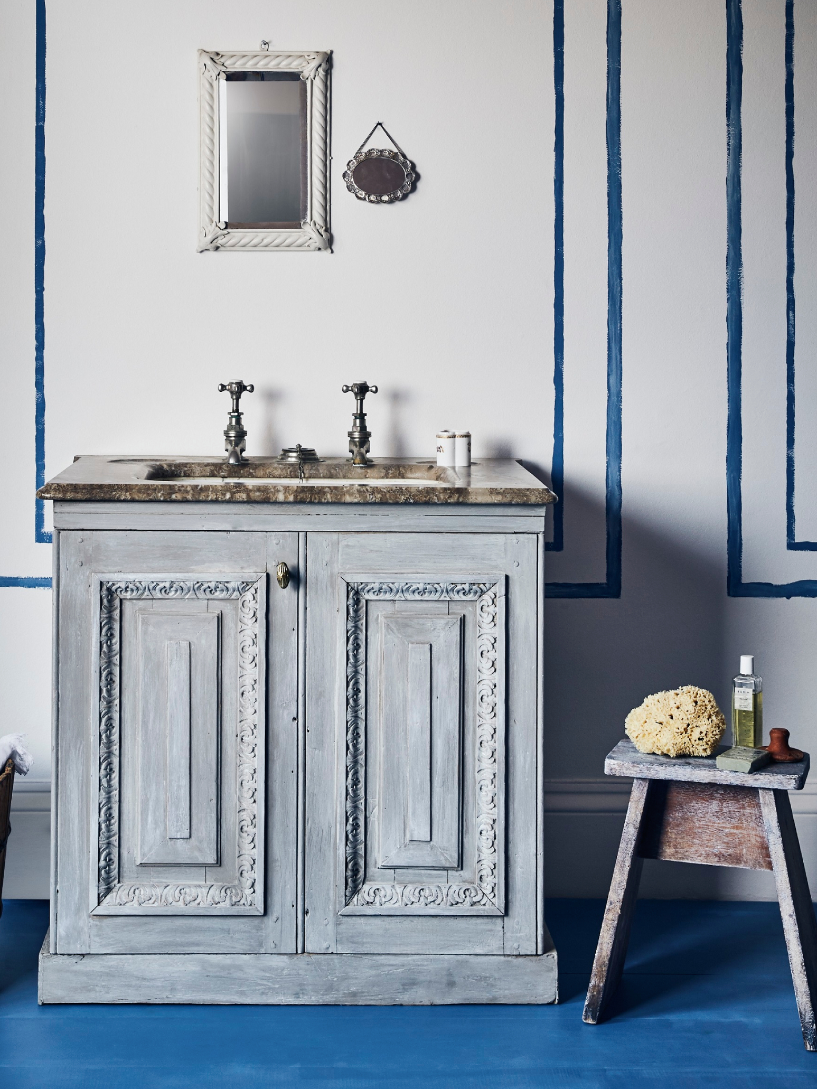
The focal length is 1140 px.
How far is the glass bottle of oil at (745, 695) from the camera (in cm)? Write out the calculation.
Endpoints: (747, 654), (747, 747)
True span ~ 17.0 cm
Span in the image = 747 - 654 = 93 px
Distance from the camera = focal length * true span / span in the image = 1140 * 17.0 / 93 = 208.4 cm
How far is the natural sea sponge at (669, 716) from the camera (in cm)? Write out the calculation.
Endpoints: (624, 723), (725, 723)
True span ~ 18.4 cm
Span in the image = 725 - 624 = 101 px
Distance from the camera = focal length * true span / span in the image = 1140 * 18.4 / 101 = 207.7 cm
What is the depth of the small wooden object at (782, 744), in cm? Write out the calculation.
Endpoints: (765, 750), (801, 750)
True span ~ 6.6 cm
Span in the image = 801 - 765 = 36 px
Distance from the camera = focal length * true span / span in the image = 1140 * 6.6 / 36 = 209.0 cm
